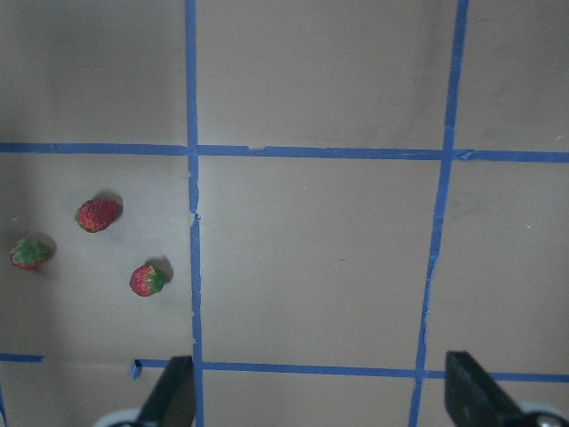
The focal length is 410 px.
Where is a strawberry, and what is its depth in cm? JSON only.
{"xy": [95, 215], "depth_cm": 39.0}
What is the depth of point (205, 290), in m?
0.43
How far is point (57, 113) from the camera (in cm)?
39.4
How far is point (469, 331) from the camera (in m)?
0.43
